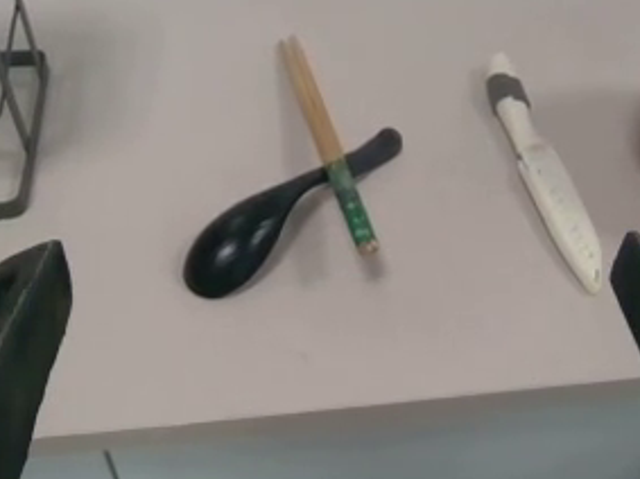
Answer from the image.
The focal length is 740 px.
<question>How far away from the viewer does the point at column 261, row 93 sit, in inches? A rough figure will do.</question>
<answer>It's about 20in away.</answer>
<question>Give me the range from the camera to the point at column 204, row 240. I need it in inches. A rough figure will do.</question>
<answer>Estimated at 15in.</answer>
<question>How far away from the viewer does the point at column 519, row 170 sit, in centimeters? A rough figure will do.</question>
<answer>About 46cm.</answer>
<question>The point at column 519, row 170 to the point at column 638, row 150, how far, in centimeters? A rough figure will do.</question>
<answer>It comes to 9cm.</answer>
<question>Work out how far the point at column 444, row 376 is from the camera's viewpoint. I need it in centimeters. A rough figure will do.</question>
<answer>34cm or so.</answer>
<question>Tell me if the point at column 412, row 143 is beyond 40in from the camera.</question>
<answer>no</answer>
